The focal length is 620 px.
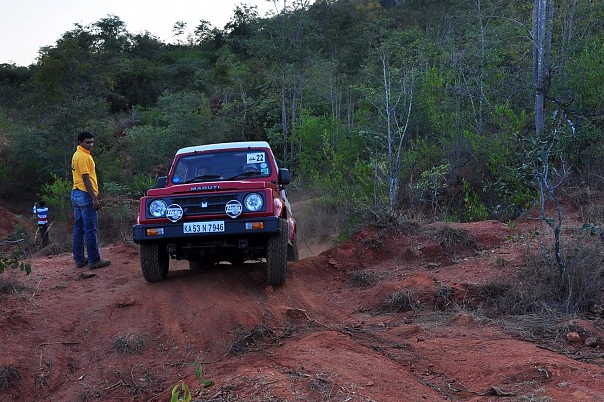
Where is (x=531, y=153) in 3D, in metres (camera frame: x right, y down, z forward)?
(2.56, -0.53, 6.87)

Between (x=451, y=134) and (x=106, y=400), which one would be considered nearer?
(x=106, y=400)

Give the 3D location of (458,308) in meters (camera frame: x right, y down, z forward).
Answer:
(1.62, 1.11, 6.40)

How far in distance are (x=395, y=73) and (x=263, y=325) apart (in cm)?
1070

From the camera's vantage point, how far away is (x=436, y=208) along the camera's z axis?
42.1ft

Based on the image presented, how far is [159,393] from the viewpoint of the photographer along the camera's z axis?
4.53m

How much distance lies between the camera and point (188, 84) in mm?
36780

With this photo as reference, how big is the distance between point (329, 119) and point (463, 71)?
423cm

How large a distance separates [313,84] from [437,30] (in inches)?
401

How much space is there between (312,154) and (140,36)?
111ft

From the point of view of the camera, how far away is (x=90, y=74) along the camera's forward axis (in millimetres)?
29560

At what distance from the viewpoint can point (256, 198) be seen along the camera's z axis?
22.6 feet

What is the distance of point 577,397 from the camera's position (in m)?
3.83

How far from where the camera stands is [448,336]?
5.63 metres

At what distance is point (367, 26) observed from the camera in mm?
31983

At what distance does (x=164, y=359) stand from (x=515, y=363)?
2.90m

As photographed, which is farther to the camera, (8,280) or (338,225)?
(338,225)

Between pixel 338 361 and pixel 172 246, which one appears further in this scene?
pixel 172 246

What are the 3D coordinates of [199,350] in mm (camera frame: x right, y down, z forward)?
(-920, 1343, 5576)

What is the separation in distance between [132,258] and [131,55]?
35649 mm

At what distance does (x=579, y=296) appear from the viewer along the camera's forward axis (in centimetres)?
597

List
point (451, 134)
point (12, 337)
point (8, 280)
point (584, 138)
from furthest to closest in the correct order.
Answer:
point (451, 134) → point (584, 138) → point (8, 280) → point (12, 337)

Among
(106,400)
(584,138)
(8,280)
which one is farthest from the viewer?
(584,138)
